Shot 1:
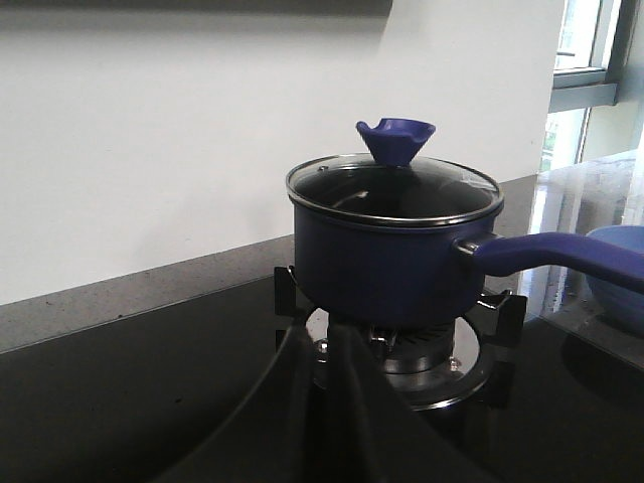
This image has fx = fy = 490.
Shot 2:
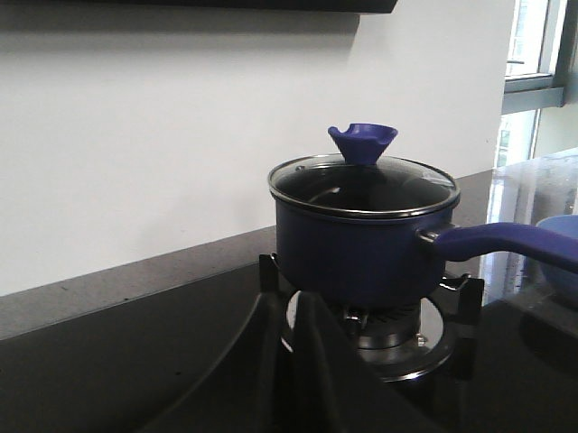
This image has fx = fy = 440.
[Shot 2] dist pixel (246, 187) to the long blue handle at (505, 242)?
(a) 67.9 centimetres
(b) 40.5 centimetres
(b) 40.5 centimetres
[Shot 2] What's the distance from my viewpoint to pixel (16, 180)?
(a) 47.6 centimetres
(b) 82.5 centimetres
(a) 47.6 centimetres
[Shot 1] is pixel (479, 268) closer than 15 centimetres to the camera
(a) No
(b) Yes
(a) No
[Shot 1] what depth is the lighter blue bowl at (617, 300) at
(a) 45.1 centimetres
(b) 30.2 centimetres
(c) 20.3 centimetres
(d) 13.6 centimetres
(a) 45.1 centimetres
